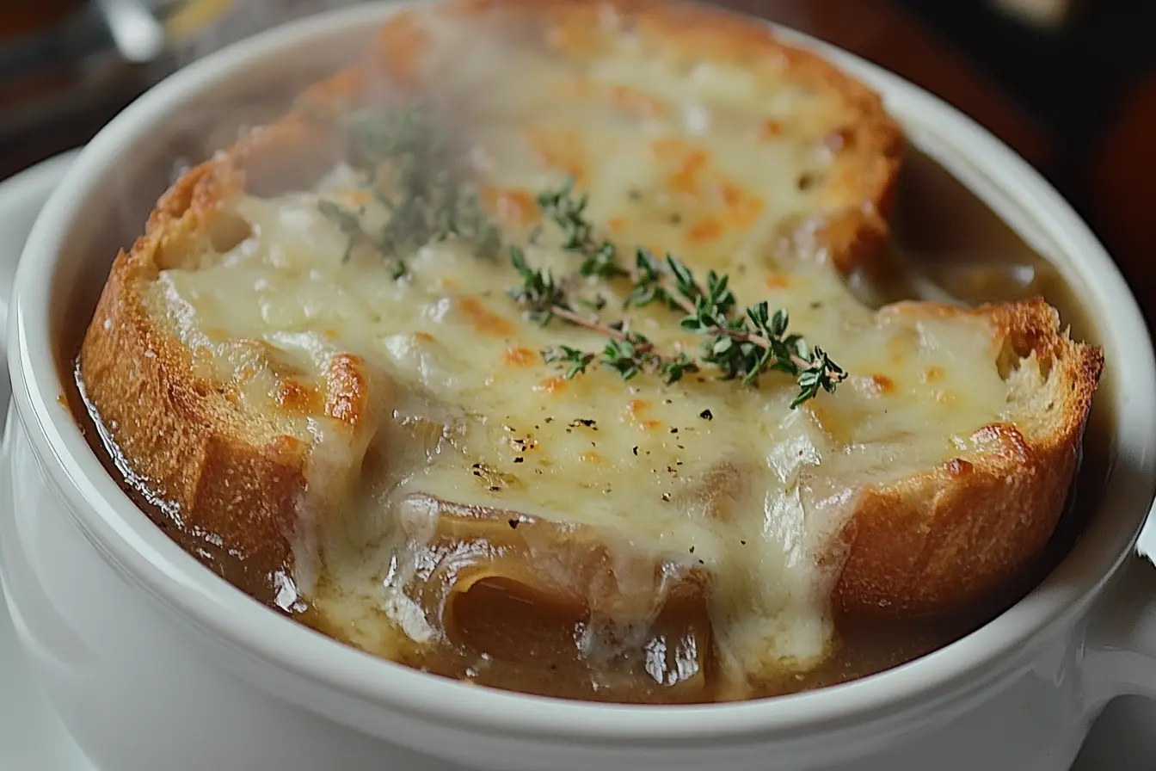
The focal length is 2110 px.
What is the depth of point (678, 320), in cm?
24.6
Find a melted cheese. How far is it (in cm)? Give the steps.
Pixel: (588, 434)
Endpoints: (155, 312), (999, 410)
Size in the image = sqrt((999 - 155)**2 + (410 - 312)**2) = 850 px
Real size ~ 9.2 cm
Depth = focal length * real size / size in the image = 2110 * 9.2 / 850 = 22.8 cm
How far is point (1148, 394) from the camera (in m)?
0.241
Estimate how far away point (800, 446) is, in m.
0.225
